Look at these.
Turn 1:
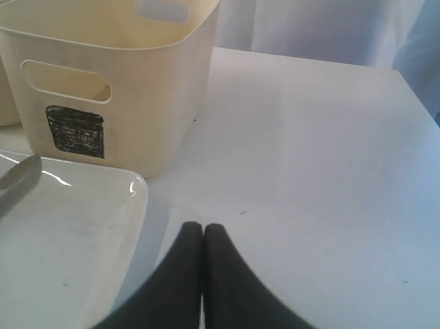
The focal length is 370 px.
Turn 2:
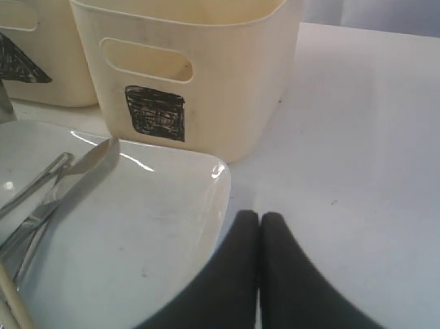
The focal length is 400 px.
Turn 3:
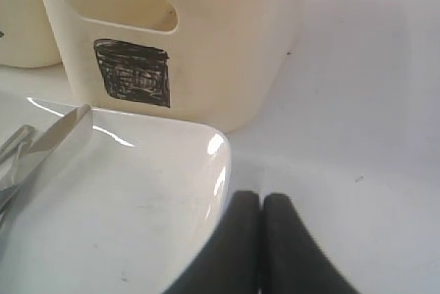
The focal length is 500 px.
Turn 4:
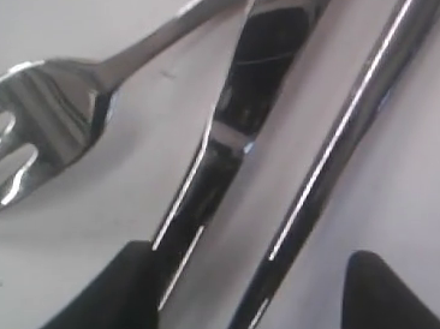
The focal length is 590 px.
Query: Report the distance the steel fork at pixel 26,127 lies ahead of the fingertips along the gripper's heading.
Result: 3.9 centimeters more.
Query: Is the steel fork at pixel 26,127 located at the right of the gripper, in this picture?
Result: No.
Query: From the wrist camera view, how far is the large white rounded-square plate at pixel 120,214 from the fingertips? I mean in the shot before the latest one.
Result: Something like 22.5 centimeters.
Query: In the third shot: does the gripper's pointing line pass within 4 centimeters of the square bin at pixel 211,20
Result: Yes.
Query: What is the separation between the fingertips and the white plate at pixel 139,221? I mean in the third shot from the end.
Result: My estimate: 22.9 centimeters.
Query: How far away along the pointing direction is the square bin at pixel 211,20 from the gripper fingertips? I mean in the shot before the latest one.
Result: 21.0 centimeters along the approach axis.
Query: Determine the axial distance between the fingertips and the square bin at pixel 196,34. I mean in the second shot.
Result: Close to 19.4 centimeters.
